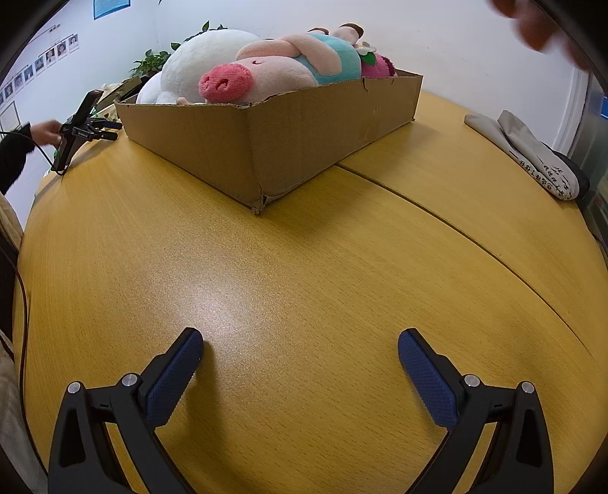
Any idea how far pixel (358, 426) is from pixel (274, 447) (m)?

0.040 metres

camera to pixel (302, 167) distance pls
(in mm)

169 millimetres

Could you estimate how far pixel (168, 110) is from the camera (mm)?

142 millimetres

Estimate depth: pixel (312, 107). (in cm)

13.2 centimetres

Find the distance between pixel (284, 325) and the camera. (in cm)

11.9 centimetres

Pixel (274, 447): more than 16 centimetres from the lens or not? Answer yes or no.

No

